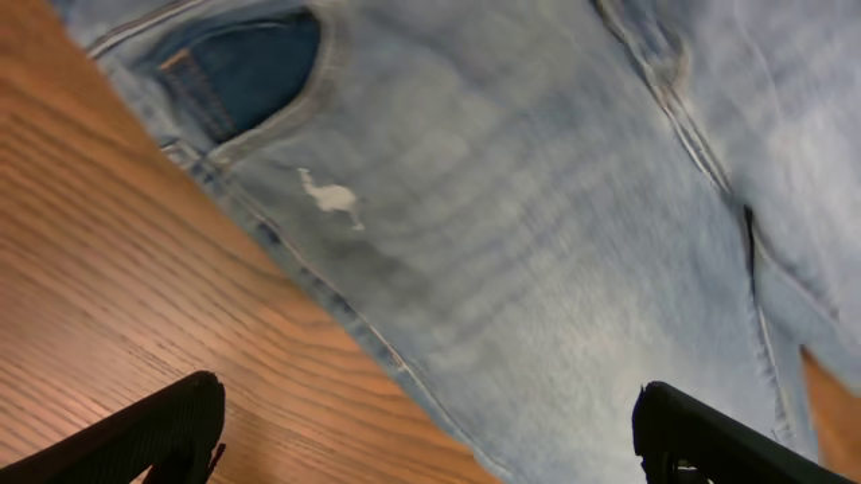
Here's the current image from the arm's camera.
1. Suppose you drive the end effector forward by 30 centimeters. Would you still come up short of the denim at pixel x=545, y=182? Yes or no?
No
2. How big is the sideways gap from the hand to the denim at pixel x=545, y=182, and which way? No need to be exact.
6 centimeters to the right.
